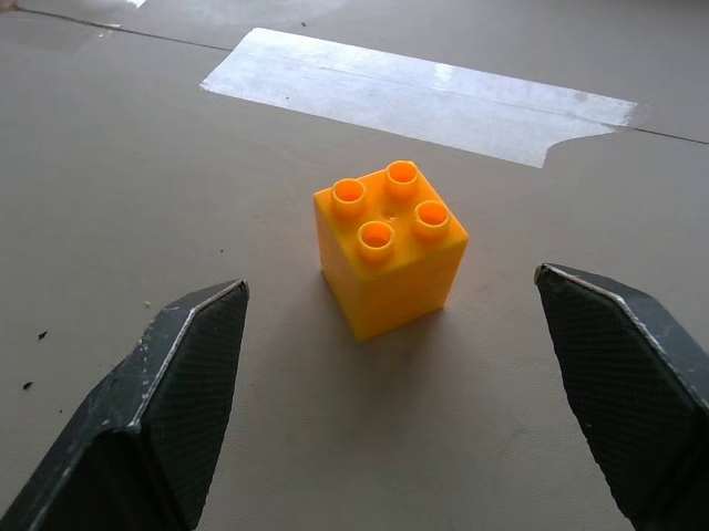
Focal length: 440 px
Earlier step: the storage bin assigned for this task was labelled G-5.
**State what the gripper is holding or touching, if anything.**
The gripper is not holding anything; its jaws are open.

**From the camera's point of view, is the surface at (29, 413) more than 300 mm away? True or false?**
false

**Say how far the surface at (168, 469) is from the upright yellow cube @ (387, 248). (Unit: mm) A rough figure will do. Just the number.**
71

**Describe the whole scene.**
A yellow-orange building block with four studs sits on a plain grey-brown surface, between the two open black jaws of a gripper. Behind it, a whitish strip that looks like tape lies along a seam in the surface. A few small dark specks are scattered on the left.

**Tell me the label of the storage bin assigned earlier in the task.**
The assigned storage bin was labelled G-5.

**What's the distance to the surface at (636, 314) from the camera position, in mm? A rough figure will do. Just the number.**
69

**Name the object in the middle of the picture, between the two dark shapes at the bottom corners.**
It is a yellow-orange toy building block with four round hollow studs on top.

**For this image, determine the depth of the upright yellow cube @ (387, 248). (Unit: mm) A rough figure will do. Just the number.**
114

